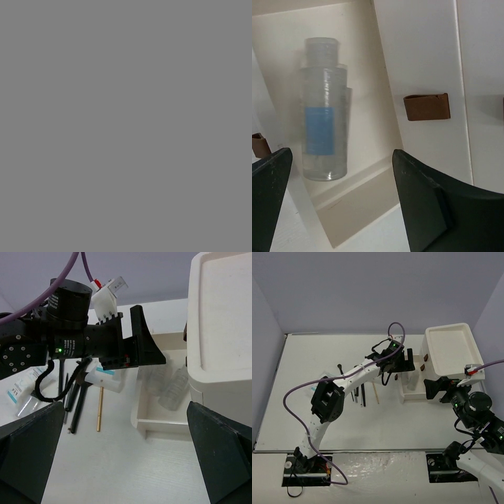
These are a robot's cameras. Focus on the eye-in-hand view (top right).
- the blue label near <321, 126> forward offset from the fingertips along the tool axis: 1.8 in
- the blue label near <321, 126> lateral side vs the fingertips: left
